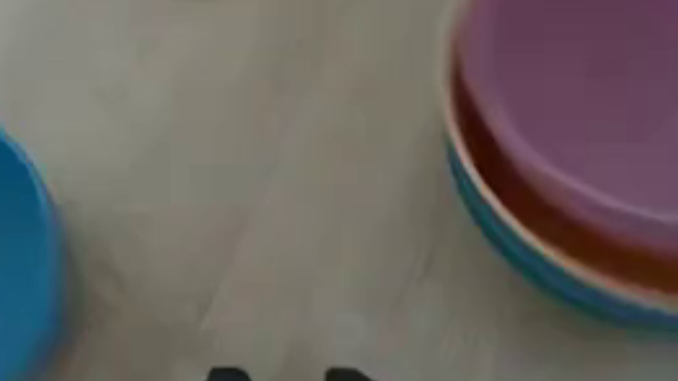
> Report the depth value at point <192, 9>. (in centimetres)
44.1
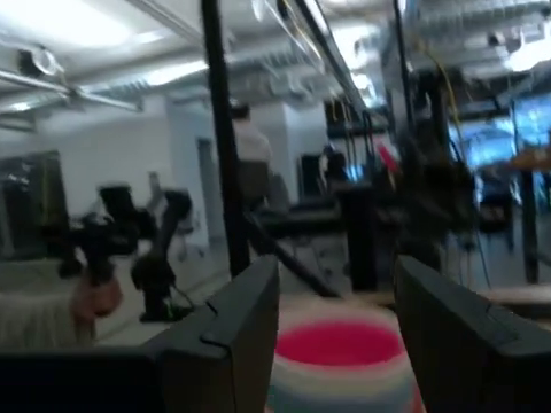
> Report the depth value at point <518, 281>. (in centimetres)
274.8
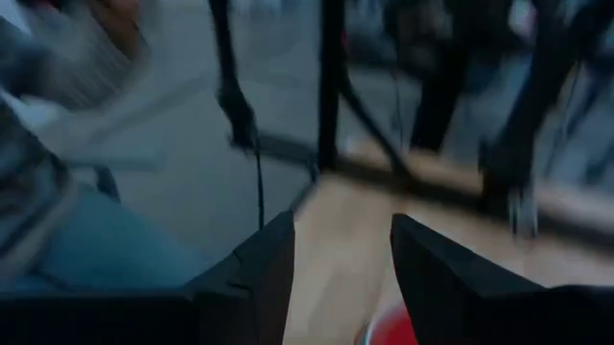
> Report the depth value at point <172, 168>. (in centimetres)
187.8
